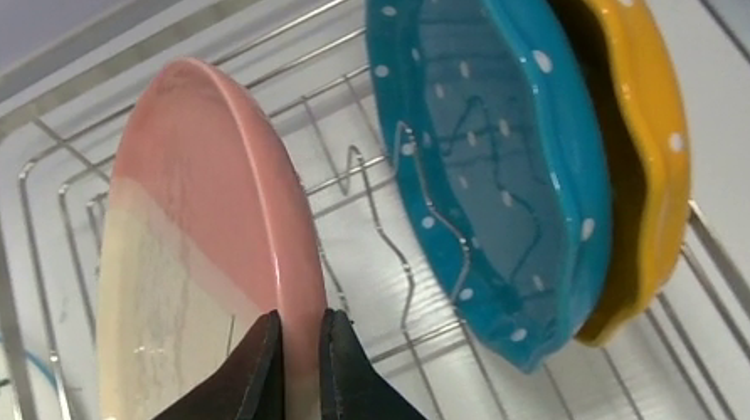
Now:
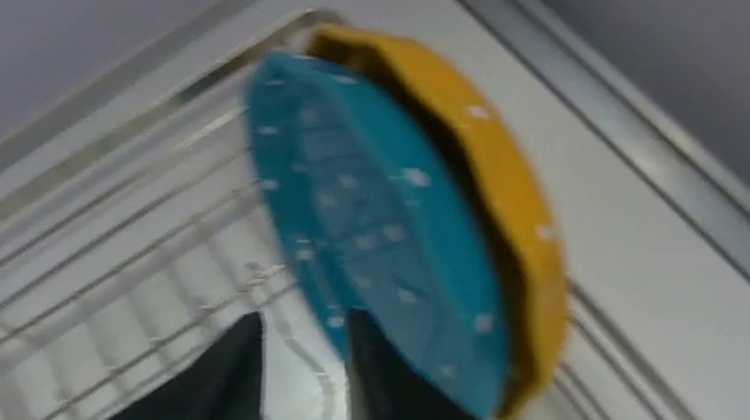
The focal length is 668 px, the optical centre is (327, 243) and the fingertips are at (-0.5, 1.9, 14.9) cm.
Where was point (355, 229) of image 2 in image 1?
[464, 124]
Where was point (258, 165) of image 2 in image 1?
[371, 48]
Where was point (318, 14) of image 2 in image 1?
out of view
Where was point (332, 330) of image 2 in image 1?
[422, 230]
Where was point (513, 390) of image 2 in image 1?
[606, 311]
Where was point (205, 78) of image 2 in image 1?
out of view
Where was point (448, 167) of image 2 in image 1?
[578, 61]
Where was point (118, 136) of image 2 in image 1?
[233, 3]
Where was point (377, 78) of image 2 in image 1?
out of view
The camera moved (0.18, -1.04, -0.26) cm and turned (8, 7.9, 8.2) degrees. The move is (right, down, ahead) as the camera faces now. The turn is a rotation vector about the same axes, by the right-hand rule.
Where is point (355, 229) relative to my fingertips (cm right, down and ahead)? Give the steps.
Match in image 1: (464, 124)
Lens distortion: small
Without the rotation = (464, 124) rotated by (-8, -7.9, -8.2) degrees = (358, 208)
Shift in y = 208 − 229 = -21 px
Pixels from centre = 208 − 243 = -35 px
Depth = (focal length × move down − pixels from centre × move ahead) ÷ shift = (668 × (-1.04) − (-35) × (-0.26)) ÷ (-21) = (-694.72 − 9.1) ÷ (-21) = -703.82 ÷ (-21) = 33.5 cm
Right of the camera = (x − centre x) × depth ÷ focal length = (355 − 327) × 33.5 ÷ 668 = 1.4 cm
Down from the camera = (y − centre y) × depth ÷ focal length = (229 − 243) × 33.5 ÷ 668 = -0.7 cm
From the fingertips = (right, down, depth) − fingertips = (1.4, -0.7, 33.5) − (-0.5, 1.9, 14.9) = (1.9, -2.6, 18.6) cm
Between the fingers? no
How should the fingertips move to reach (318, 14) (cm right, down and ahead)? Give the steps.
Match in image 1: out of view, so can't triangulate
Estimated depth ≈ 35.8 cm
Right of the camera = (x − centre x) × depth ÷ focal length = (318 − 327) × 35.8 ÷ 668 = -0.5 cm
Down from the camera = (y − centre y) × depth ÷ focal length = (14 − 243) × 35.8 ÷ 668 = -12.3 cm
From the fingertips = (right, down, depth) − fingertips = (-0.5, -12.3, 35.8) − (-0.5, 1.9, 14.9) = (0.0, -14.2, 20.9) cm
Between the fingers? no
